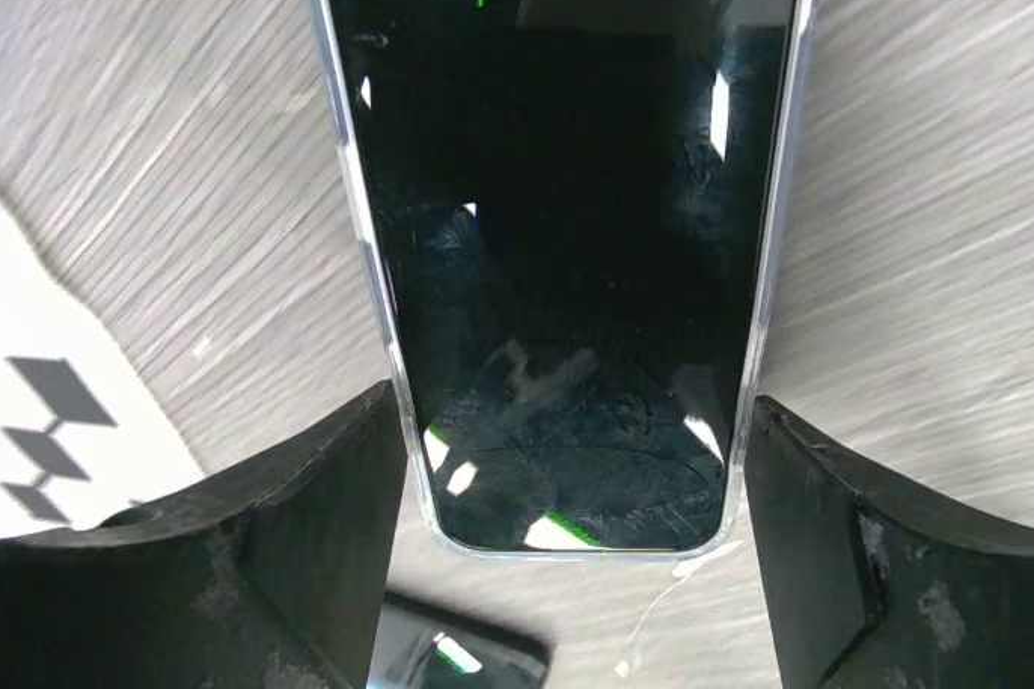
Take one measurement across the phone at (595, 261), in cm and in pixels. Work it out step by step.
True size ≈ 7.6 cm
Opposite edges: (365, 261), (775, 261)
Size in pixels = 775 - 365 = 410 px
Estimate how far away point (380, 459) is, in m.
0.12
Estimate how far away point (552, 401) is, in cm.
13.5
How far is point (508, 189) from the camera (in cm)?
11.2
